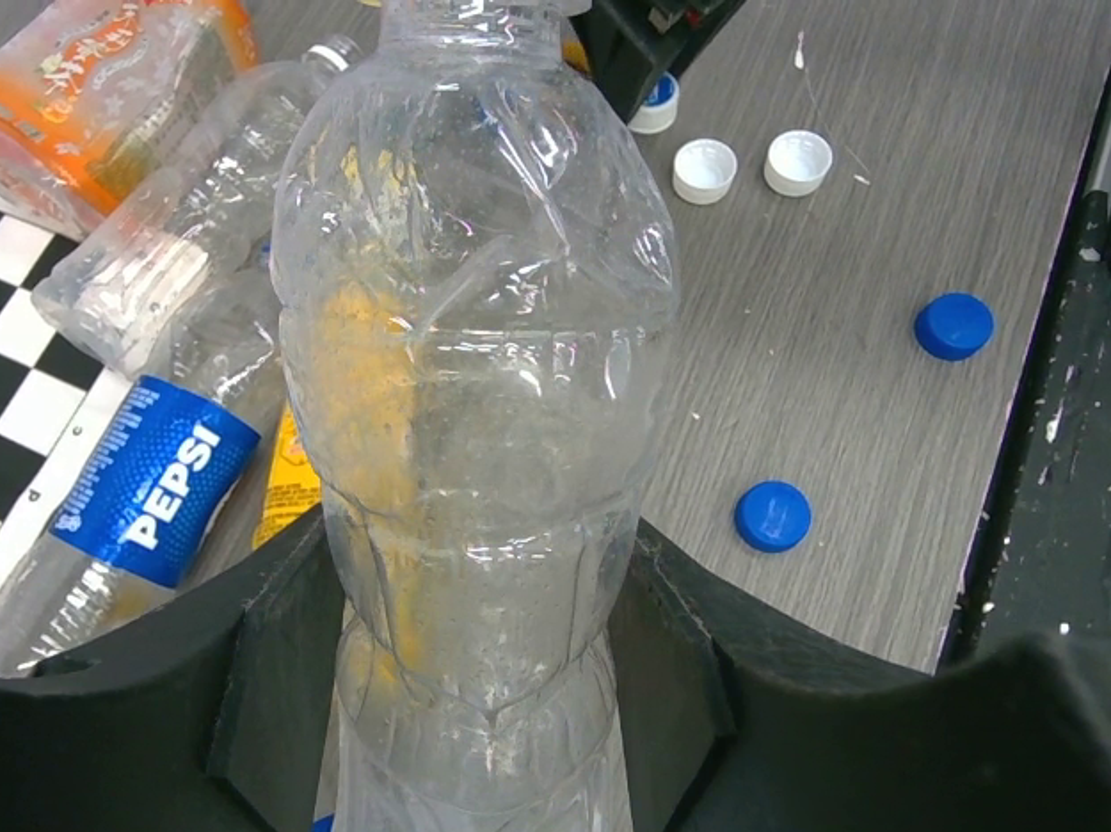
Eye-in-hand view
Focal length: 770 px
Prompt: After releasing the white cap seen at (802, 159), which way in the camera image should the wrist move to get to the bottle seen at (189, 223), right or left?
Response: left

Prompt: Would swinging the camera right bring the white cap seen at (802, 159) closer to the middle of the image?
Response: yes

